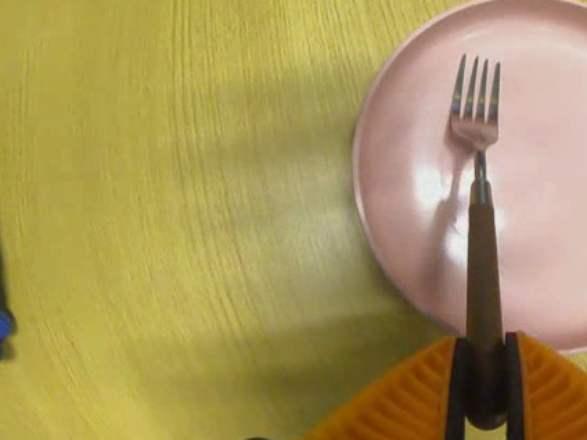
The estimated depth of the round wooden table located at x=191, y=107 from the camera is 24 centimetres.
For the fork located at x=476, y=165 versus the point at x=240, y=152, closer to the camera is the fork located at x=476, y=165.
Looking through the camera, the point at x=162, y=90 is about 25 centimetres away.
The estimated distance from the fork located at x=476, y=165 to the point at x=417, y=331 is 10 centimetres.
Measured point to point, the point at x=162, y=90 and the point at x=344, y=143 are 11 centimetres apart.
